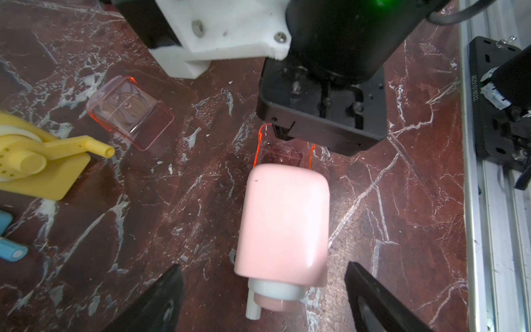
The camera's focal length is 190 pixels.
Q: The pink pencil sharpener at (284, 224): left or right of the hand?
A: Right for the pink pencil sharpener at (284, 224).
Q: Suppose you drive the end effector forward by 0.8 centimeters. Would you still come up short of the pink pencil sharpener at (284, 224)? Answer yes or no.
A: Yes.
